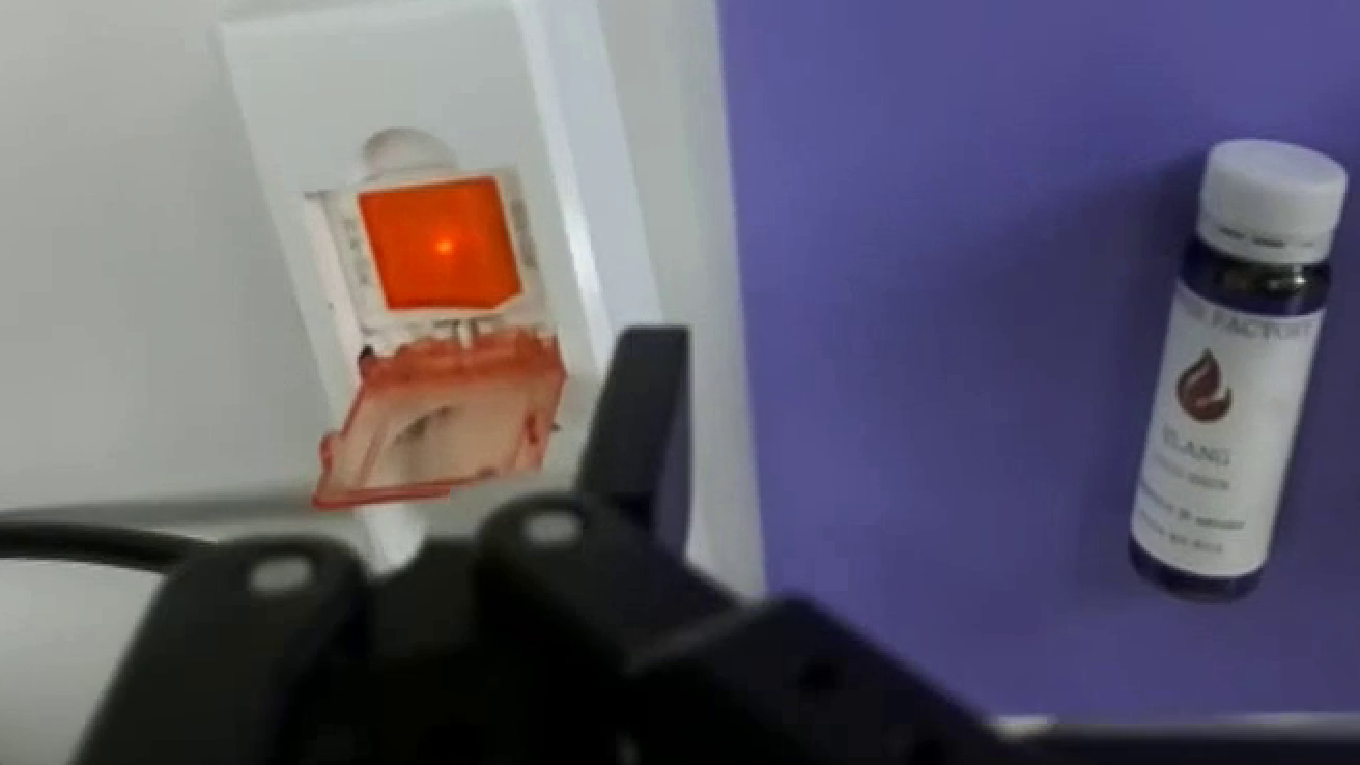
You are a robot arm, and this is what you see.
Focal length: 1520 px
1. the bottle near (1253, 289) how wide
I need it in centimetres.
2.3 cm
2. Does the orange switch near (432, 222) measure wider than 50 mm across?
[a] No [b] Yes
a
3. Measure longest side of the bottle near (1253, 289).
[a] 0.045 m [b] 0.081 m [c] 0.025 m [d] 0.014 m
b
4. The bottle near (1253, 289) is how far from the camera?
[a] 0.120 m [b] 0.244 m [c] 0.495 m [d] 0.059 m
b
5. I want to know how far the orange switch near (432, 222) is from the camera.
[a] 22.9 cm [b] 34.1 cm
a
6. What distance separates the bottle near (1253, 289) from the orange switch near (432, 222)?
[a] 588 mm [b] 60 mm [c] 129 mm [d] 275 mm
c
